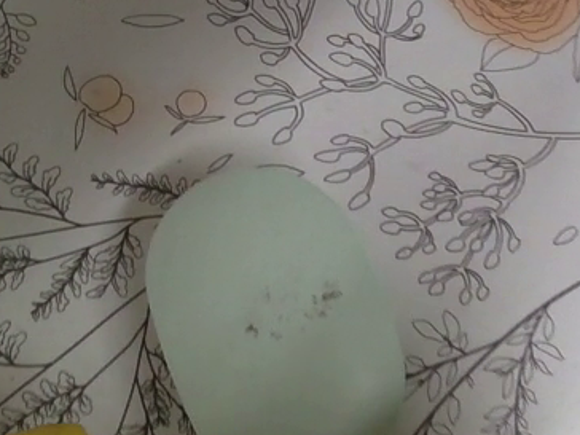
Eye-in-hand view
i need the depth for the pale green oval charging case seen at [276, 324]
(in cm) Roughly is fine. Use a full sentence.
The camera sees the pale green oval charging case seen at [276, 324] at a depth of 11cm.
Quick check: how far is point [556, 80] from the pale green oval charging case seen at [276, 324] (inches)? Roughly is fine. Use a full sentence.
The vector from point [556, 80] to the pale green oval charging case seen at [276, 324] has a length of 4in.
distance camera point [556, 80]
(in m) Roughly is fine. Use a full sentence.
The range from the camera to point [556, 80] is 0.15m.
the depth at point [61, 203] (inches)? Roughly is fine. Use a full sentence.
Along the camera's viewing axis, point [61, 203] is 6in out.
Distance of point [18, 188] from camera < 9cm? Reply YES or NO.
NO
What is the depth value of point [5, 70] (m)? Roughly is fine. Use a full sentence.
The range from the camera to point [5, 70] is 0.15m.
